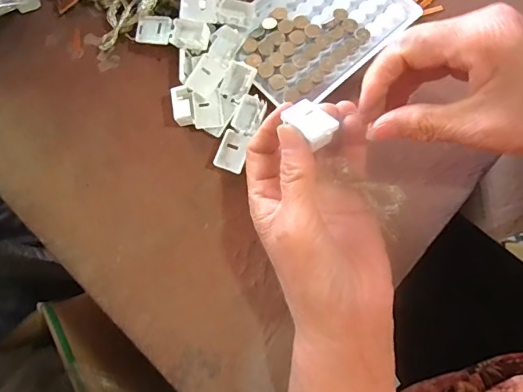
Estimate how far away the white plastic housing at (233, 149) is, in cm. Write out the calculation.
Edges: (240, 133), (225, 170)
True span ≈ 2.8 cm
Apparent span = √((240 − 225)² + (170 − 133)²) = 40 px
Focal length ≈ 450 px
Depth = focal length × true span / apparent span = 450 × 2.8 / 40 = 31.5 cm
